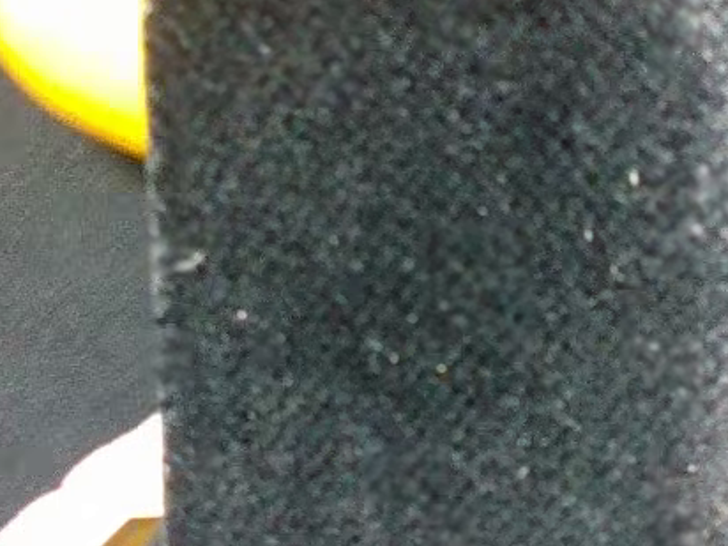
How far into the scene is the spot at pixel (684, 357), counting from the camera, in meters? 0.084m.
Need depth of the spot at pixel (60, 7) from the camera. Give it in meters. The depth is 0.234m.
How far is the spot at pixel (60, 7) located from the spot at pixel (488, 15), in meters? ~0.173m
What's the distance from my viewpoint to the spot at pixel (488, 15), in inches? Roughly 3.2in from the viewpoint.
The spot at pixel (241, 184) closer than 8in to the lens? Yes.
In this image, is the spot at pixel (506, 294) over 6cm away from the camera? Yes.
